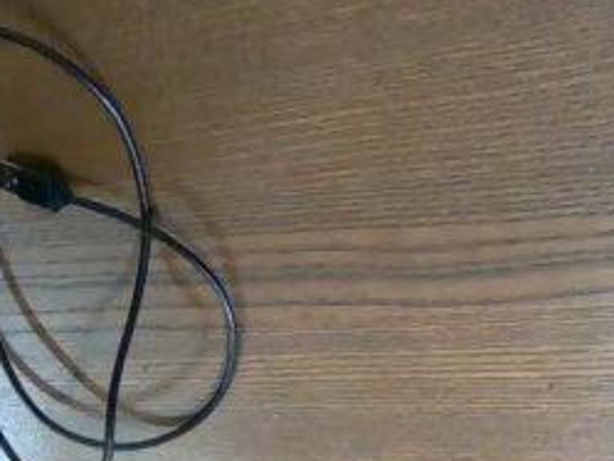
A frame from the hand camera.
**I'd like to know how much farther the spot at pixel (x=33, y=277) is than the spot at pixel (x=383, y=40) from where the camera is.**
Approximately 7.1 centimetres

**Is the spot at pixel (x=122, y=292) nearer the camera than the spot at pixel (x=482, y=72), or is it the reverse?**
The spot at pixel (x=482, y=72)

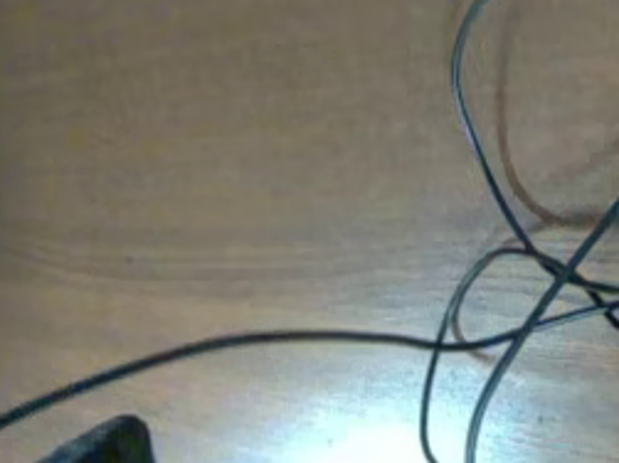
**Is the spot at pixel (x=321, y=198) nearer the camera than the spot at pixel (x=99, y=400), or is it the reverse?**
The spot at pixel (x=321, y=198)

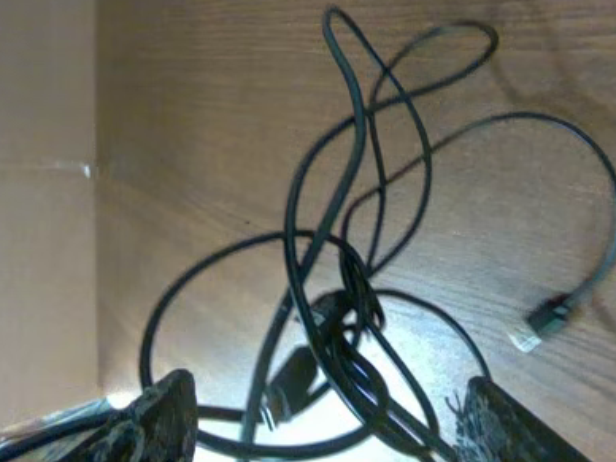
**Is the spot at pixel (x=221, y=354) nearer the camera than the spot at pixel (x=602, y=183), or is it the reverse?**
The spot at pixel (x=602, y=183)

